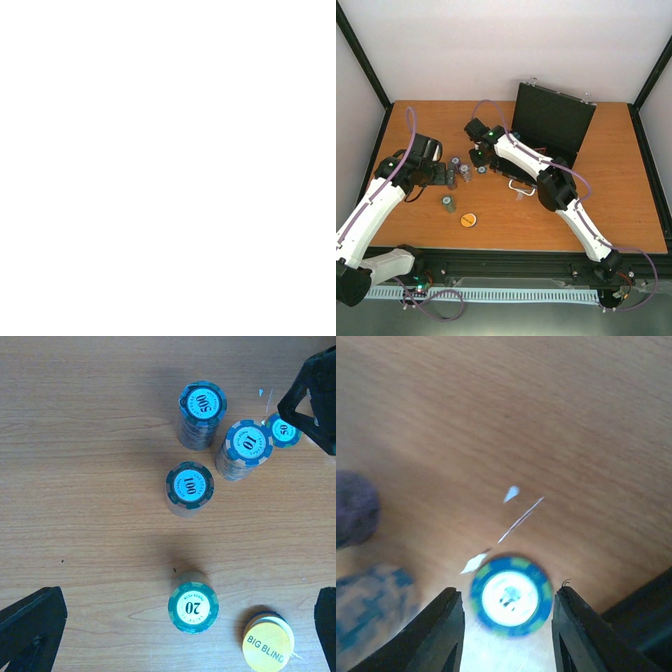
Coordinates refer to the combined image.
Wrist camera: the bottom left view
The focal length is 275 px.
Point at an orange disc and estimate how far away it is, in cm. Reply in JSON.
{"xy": [268, 644], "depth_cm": 26.0}
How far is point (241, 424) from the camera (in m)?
0.229
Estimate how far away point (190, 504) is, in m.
0.221
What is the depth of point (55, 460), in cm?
28.6
